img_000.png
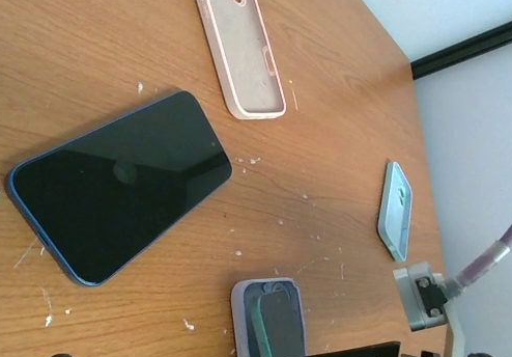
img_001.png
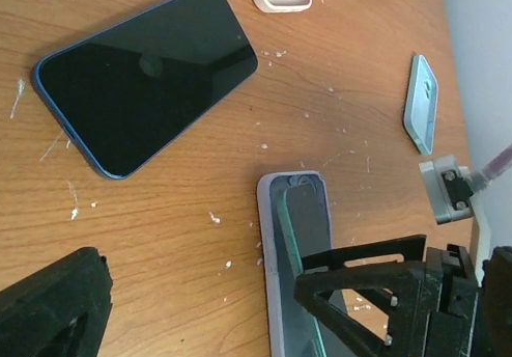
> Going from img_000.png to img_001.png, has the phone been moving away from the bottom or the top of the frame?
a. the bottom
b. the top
a
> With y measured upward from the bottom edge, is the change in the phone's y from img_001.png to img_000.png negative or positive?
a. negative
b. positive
a
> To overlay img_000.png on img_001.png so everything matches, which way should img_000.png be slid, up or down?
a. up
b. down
a
